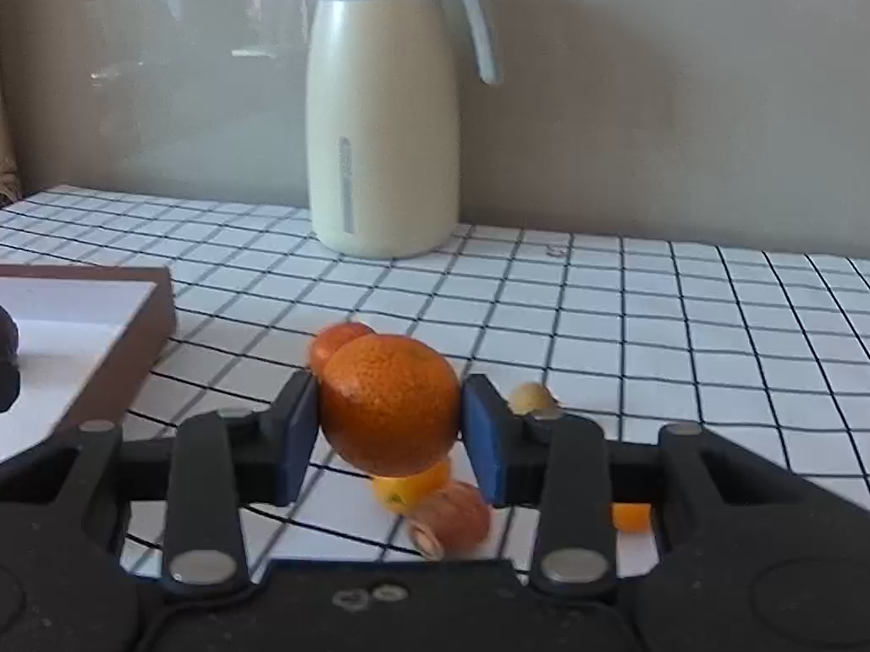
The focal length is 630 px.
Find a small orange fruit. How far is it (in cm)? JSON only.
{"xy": [389, 390], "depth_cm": 13.0}
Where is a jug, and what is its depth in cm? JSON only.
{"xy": [380, 58], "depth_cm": 48.9}
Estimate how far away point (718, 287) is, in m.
0.47
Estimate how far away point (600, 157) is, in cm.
58.2
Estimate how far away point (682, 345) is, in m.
0.40
